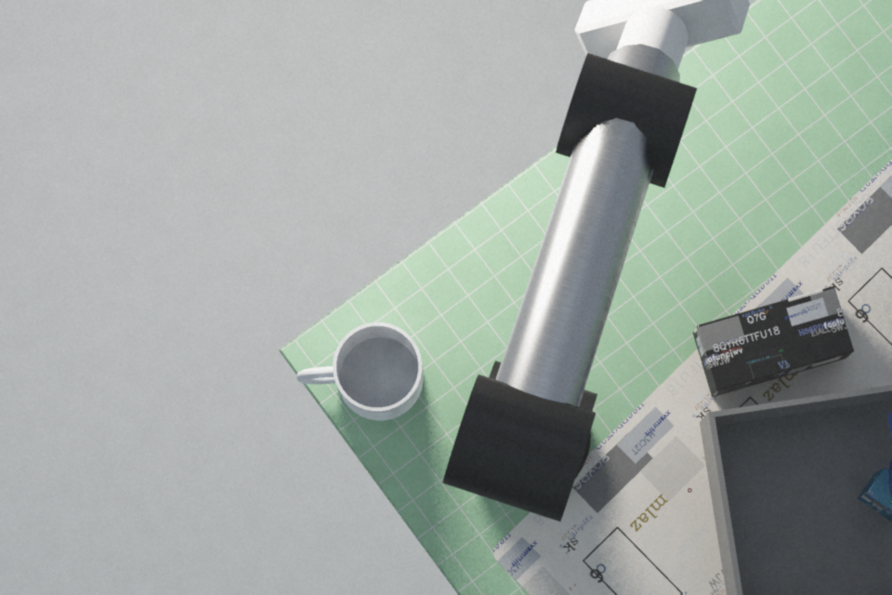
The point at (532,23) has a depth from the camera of 4.29 m.
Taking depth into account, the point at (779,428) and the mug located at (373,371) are 0.40 m apart.
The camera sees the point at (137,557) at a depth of 4.21 m.
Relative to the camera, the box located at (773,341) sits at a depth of 3.22 m.
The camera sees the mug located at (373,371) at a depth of 3.29 m.
